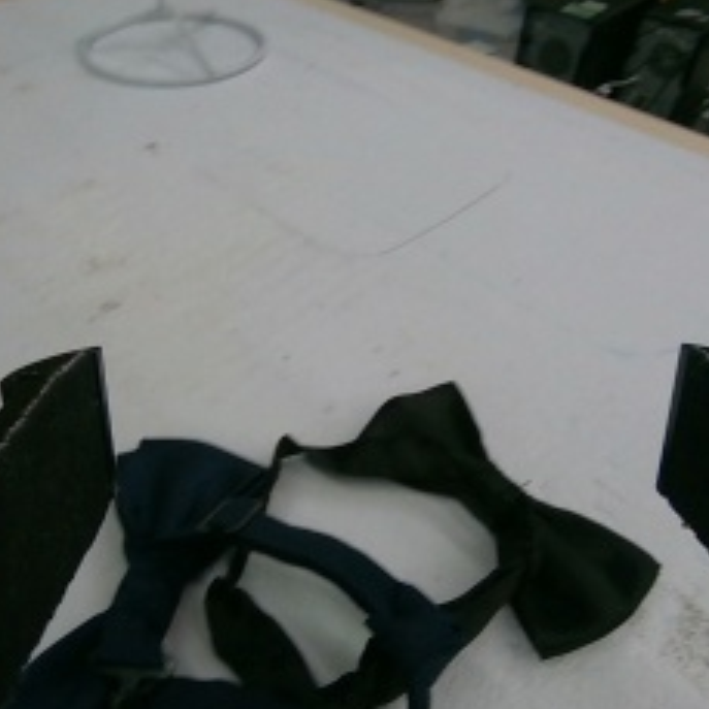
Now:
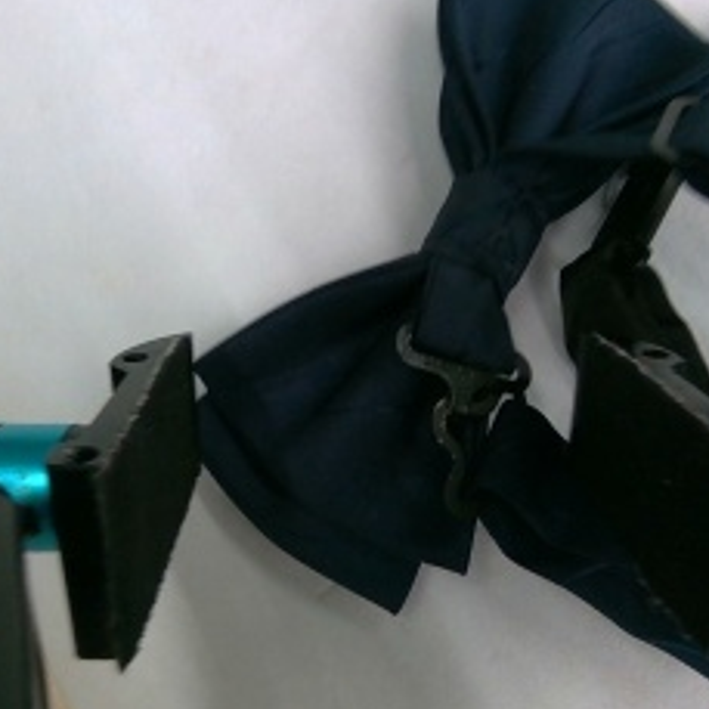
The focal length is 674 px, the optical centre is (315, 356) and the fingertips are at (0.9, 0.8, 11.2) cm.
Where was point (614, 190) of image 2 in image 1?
[232, 553]
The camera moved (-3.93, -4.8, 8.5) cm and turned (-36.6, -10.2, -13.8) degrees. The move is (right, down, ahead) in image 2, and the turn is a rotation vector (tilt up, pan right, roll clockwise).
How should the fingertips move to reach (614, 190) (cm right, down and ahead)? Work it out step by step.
In image 1: (232, 553)
Lens distortion: small
Without the rotation = (232, 553) rotated by (36.6, 10.2, 13.8) degrees = (364, 98)
Shift in x = 364 - 614 = -250 px
Pixels from centre = 364 - 315 = 49 px
Depth = (focal length × move right - pixels from centre × move ahead) / shift = (674 × (-3.93) - 49 × 8.5) / (-250) = (-2648.82 - 416.5) / (-250) = -3065.32 / (-250) = 12.3 cm
Right of the camera = (x - centre x) × depth / focal length = (614 - 315) × 12.3 / 674 = 5.5 cm
Down from the camera = (y - centre y) × depth / focal length = (190 - 356) × 12.3 / 674 = -3.0 cm
Offset = (right, down, depth) - fingertips = (5.5, -3.0, 12.3) - (0.9, 0.8, 11.2) = (4.6, -3.8, 1.1) cm
Is that point where the fingertips would close? no
